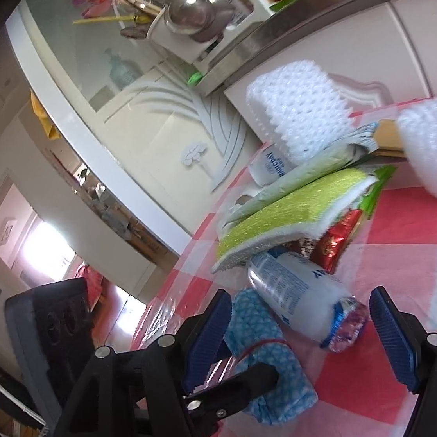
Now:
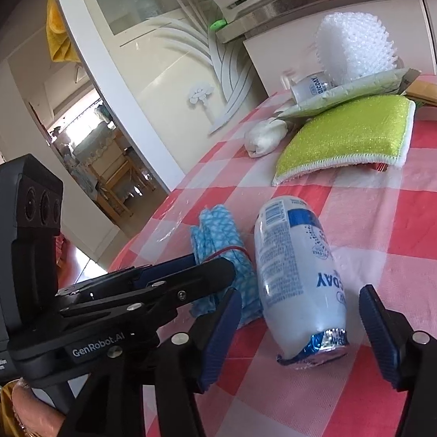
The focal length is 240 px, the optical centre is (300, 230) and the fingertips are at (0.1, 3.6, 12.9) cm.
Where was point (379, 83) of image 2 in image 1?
[315, 171]
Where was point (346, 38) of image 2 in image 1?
[272, 111]
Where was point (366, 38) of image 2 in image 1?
[298, 101]
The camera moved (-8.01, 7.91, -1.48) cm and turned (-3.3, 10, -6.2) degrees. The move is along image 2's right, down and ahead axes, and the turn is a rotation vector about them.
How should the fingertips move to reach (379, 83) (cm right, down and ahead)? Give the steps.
Match in image 1: (315, 171)
Lens distortion: too large to triangulate
Depth by eye: about 17.1 cm
Right of the camera: about 6.9 cm
Down from the camera: about -12.7 cm
From the fingertips = (right, down, depth) - fingertips = (6.9, -12.7, 17.1) - (0.1, 3.6, 12.9) = (6.8, -16.3, 4.2) cm
Is that point where the fingertips would close? no
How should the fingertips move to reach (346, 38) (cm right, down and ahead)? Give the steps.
Match in image 1: (272, 111)
Lens distortion: too large to triangulate
Depth by eye: about 16.5 cm
Right of the camera: about 4.3 cm
Down from the camera: about -17.7 cm
From the fingertips = (right, down, depth) - fingertips = (4.3, -17.7, 16.5) - (0.1, 3.6, 12.9) = (4.2, -21.3, 3.6) cm
Is that point where the fingertips would close? no
